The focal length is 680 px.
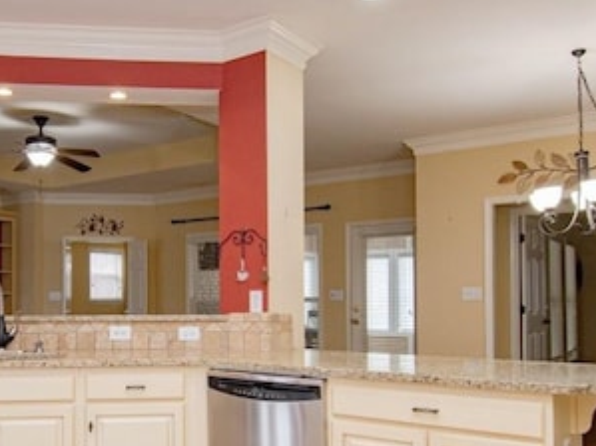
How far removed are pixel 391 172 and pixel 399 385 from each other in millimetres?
5117

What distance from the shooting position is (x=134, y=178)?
7550mm

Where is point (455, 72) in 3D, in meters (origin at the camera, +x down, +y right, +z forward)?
(-0.95, 0.98, 4.78)

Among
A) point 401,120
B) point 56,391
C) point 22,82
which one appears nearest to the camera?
point 56,391

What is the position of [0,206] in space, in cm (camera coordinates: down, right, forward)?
(-25, -393, 861)

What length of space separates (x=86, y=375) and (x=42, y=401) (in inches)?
9.0

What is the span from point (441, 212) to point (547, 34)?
2.44 m

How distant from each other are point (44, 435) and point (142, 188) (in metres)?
5.76

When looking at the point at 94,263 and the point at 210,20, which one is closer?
the point at 210,20

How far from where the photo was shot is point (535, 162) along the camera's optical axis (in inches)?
241

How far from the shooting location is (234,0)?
11.4 ft

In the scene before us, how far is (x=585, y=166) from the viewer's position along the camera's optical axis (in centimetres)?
451

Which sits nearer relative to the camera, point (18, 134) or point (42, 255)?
point (18, 134)

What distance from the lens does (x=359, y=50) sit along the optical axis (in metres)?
4.28

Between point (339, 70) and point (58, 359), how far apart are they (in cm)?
265

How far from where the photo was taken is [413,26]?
13.0 feet

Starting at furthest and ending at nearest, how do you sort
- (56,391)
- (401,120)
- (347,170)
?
(347,170) > (401,120) > (56,391)

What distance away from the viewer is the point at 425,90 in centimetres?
512

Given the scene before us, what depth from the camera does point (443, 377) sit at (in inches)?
100

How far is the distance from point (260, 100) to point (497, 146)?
3126mm

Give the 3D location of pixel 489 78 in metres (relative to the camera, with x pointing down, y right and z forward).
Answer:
(-0.94, 1.22, 4.94)

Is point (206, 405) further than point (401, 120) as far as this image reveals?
No

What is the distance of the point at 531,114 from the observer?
5.88m
